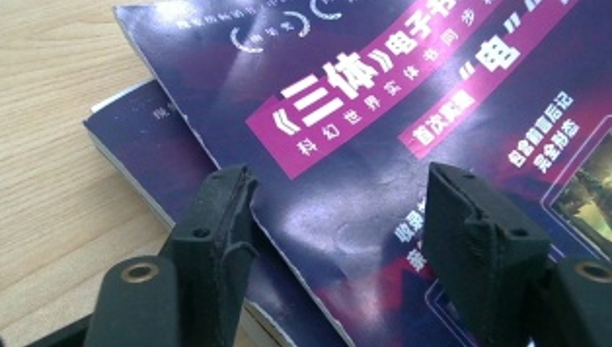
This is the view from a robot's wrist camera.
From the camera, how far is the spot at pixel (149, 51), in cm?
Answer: 12.1 centimeters
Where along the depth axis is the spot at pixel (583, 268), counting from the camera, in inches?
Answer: 2.5 inches
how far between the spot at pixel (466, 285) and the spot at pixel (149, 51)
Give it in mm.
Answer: 103 millimeters
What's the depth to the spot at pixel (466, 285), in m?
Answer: 0.078 meters
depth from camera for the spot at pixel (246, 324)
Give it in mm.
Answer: 115 millimeters
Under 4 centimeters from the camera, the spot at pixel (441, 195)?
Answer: nope
